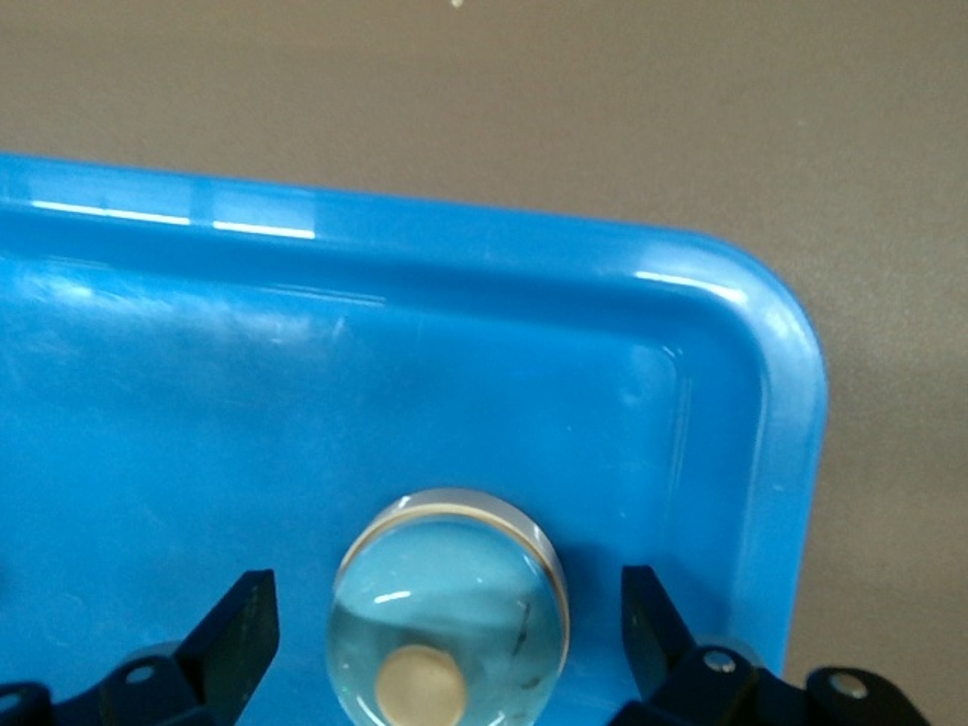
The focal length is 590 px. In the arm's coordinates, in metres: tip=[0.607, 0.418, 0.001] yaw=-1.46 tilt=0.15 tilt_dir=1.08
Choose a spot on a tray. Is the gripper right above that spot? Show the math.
Tray: pixel (244, 363)
Spot straight below the gripper: (448, 578)
Gap right in the picture ≈ -0.059 m
Gap up in the picture ≈ 0.061 m
Picture right, in the arm's axes = (cos(yaw), sin(yaw)) = (cos(-1.46), sin(-1.46)) = (0.111, -0.994)
Picture up, in the arm's axes = (-sin(yaw), cos(yaw)) = (0.994, 0.111)
Move = gap right * picture right + gap up * picture up = -0.059 * (0.111, -0.994) + 0.061 * (0.994, 0.111) = (0.054, 0.065) m
New position = tip + move = (0.607, 0.418) + (0.054, 0.065) = (0.661, 0.483) m
Length of the move = sqrt(0.054^2 + 0.065^2) = 0.085 m
Lined up (within 0.02 m)? 0.085 >= 0.02, so no
